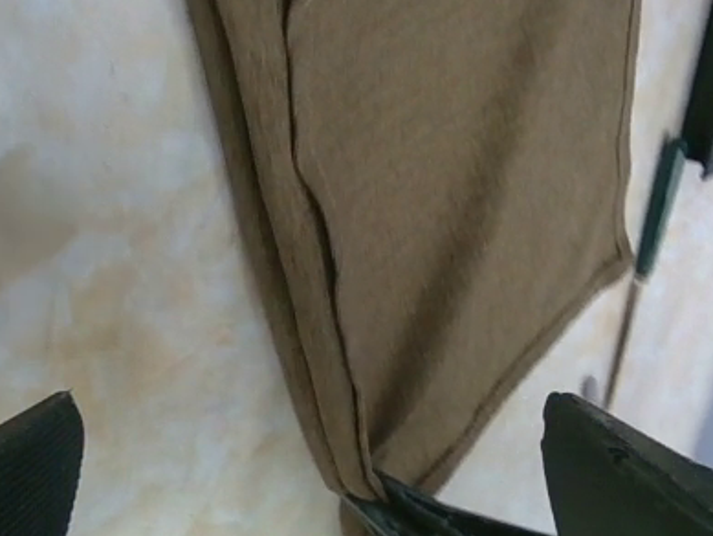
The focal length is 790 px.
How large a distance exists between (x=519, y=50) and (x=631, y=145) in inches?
6.06

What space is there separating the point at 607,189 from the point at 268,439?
0.235 meters

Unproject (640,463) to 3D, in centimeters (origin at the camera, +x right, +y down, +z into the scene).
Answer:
(3.8, 2.6, 10.8)

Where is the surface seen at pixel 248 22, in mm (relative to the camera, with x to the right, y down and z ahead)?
(-25, -56, 182)

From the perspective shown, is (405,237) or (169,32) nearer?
(169,32)

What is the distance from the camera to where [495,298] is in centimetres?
33.5

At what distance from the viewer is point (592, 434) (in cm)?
12.4

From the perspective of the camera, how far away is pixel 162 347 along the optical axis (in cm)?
20.0

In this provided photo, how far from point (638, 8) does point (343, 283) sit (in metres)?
0.215

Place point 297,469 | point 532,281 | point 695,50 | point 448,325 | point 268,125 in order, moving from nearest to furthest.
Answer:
point 268,125, point 297,469, point 448,325, point 532,281, point 695,50

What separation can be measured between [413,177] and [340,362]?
0.210ft

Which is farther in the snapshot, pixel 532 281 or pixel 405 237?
pixel 532 281

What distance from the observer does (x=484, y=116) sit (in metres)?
0.283

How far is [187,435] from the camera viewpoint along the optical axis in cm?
21.6

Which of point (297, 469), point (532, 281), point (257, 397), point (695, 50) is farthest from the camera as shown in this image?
point (695, 50)

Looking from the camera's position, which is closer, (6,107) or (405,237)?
(6,107)

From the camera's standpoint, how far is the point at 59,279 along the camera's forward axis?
17.0 cm

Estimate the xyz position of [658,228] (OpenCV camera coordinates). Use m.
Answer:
(0.175, -0.022, 0.471)

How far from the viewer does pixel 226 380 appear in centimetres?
22.3

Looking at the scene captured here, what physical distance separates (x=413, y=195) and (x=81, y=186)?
122 millimetres

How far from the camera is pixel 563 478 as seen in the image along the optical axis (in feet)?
0.446

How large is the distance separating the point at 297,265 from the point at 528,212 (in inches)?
5.70

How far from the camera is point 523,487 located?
44.5 cm
